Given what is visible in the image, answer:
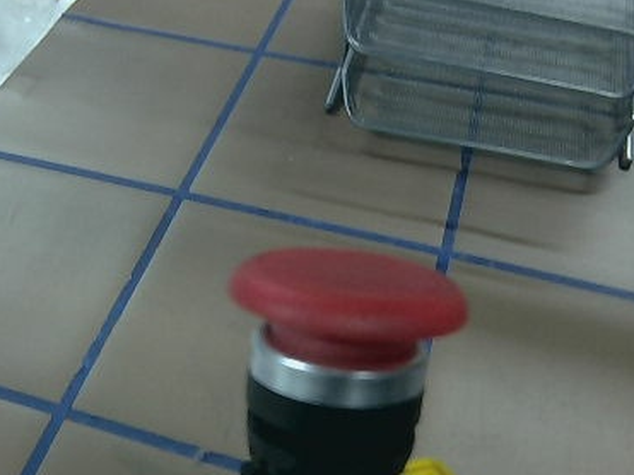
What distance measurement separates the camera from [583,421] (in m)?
0.576

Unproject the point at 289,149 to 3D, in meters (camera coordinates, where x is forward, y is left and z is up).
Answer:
(0.764, 0.027, 0.084)

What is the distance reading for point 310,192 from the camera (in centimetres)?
72.5

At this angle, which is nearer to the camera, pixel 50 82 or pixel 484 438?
pixel 484 438

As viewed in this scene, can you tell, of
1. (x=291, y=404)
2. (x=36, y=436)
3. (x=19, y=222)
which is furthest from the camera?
(x=19, y=222)

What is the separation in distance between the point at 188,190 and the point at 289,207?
0.307 feet

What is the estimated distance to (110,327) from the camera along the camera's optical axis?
605 millimetres

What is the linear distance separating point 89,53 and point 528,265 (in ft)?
1.684

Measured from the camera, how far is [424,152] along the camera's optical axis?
2.529ft

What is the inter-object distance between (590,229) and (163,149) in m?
0.393

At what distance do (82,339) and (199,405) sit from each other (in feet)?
0.360

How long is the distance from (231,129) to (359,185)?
145 mm

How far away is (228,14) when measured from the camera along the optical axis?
930mm

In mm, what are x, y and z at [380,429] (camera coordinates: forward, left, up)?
(133, -11, -32)

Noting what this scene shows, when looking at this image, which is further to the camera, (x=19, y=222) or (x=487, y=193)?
(x=487, y=193)

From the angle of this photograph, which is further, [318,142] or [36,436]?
[318,142]

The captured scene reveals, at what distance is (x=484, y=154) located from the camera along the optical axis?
0.777 m

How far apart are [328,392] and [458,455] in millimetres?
451

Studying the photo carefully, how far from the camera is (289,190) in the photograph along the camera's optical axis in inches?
28.49

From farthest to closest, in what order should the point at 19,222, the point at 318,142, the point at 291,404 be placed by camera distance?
the point at 318,142 > the point at 19,222 > the point at 291,404

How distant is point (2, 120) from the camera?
773 millimetres

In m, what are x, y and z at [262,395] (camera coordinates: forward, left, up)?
(0.132, 0.009, -0.027)

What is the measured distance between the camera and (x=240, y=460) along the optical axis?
1.748 feet
